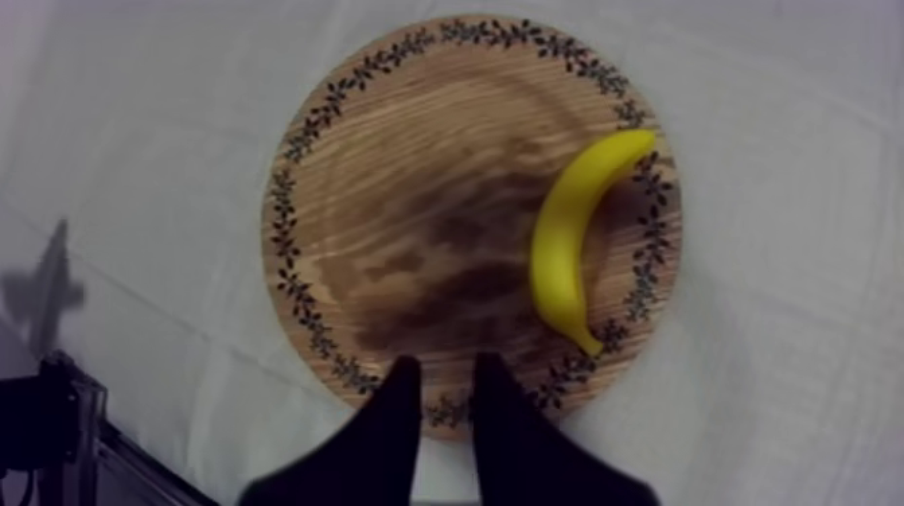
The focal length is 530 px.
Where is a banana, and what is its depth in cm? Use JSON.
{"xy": [576, 236], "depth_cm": 31.5}
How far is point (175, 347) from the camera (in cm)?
40.0
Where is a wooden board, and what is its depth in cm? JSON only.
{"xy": [390, 189], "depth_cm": 37.3}
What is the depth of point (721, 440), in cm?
31.5
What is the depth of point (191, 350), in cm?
39.6
